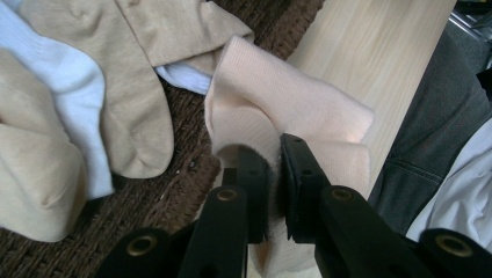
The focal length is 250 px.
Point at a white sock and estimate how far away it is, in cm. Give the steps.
Location: (183, 77)
Endpoints: (177, 86), (188, 65)
Size in pixels = sqrt((188 - 177)**2 + (86 - 65)**2) = 24 px
Real size ~ 2.0 cm
Depth = focal length * real size / size in pixels = 250 * 2.0 / 24 = 20.8 cm
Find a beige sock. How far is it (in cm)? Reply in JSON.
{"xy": [42, 161], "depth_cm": 15.3}
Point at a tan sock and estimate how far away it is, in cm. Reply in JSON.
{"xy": [267, 101], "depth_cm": 11.5}
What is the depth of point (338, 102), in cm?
12.9
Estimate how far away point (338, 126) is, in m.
0.129
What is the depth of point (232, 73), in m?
0.108
